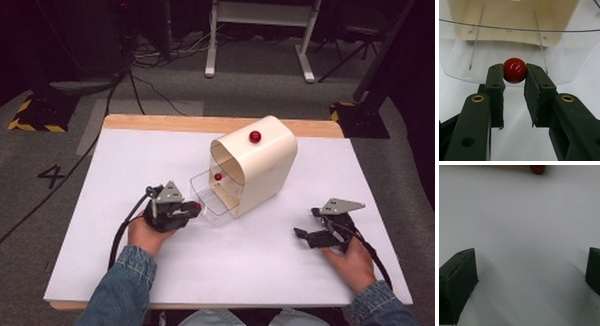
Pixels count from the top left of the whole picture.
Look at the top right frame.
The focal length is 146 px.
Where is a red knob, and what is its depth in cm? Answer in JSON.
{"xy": [514, 70], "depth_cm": 10.8}
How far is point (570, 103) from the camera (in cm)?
7.3
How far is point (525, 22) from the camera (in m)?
0.237
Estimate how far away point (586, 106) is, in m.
0.156
